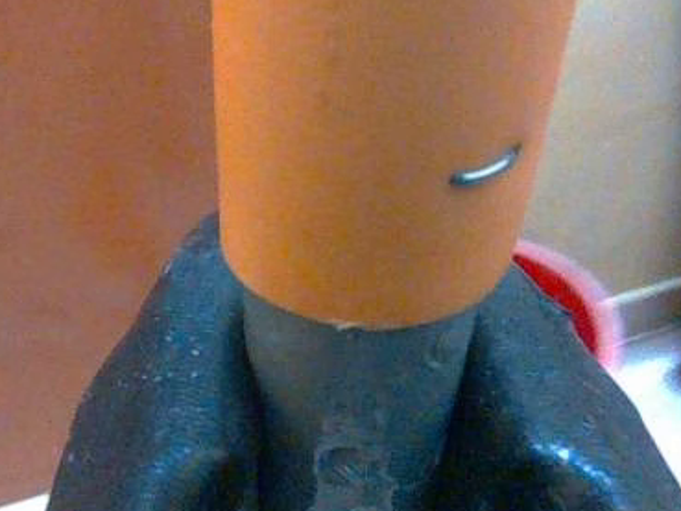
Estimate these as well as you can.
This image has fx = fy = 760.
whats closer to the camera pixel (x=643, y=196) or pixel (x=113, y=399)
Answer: Pixel (x=113, y=399).
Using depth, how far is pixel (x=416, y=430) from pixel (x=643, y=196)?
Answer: 0.954 m.
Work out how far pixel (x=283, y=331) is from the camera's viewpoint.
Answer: 0.062 m.
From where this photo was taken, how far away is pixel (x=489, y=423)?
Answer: 0.066 m.
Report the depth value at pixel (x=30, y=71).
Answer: 0.597 m.
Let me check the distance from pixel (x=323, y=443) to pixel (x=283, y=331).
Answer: 0.012 m.
